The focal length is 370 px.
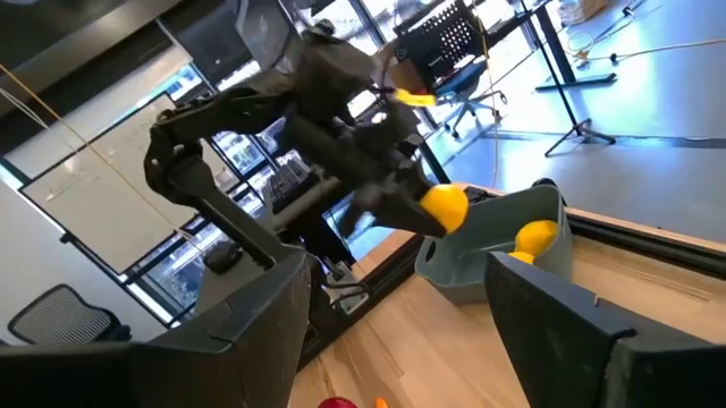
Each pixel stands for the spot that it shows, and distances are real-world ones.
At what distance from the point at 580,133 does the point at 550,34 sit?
97.9 cm

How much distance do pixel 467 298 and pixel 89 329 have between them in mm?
3227

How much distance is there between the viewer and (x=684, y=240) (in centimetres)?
39.5

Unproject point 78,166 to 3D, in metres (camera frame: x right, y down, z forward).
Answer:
(-2.199, -0.287, 2.731)

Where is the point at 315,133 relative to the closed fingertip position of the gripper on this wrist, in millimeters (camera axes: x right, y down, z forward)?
(-69, -94, 284)

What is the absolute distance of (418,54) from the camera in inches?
89.79

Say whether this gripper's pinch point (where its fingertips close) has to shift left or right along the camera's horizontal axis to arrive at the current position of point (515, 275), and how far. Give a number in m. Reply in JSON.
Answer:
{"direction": "right", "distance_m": 0.024}

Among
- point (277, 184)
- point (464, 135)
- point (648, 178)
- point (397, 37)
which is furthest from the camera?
point (464, 135)

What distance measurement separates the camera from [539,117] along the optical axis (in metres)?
2.977

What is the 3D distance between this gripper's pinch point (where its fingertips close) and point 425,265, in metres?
0.460

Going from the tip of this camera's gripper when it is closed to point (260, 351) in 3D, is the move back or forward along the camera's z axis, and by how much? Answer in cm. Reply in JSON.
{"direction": "back", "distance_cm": 4.3}

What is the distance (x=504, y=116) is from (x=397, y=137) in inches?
133.54

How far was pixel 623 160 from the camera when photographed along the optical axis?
1972mm

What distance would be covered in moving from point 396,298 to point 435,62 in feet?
6.488

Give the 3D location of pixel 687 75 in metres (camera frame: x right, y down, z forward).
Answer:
(1.964, -0.797, 2.244)

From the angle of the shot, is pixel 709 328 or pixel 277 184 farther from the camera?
pixel 277 184

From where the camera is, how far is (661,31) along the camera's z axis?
2.894 meters

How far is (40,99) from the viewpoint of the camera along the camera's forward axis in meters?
2.619

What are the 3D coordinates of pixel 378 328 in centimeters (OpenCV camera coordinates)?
(1.3, 20.5, 60.4)

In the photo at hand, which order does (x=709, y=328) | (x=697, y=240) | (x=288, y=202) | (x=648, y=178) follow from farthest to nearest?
(x=648, y=178) > (x=288, y=202) > (x=697, y=240) > (x=709, y=328)

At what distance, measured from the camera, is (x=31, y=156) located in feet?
8.767

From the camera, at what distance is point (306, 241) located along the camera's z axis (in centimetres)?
96.4

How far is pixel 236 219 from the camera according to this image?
0.577 meters

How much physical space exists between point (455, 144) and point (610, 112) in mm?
1378

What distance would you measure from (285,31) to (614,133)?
2167 millimetres

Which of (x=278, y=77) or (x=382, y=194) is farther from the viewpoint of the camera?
(x=278, y=77)

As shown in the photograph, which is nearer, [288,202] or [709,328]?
[709,328]
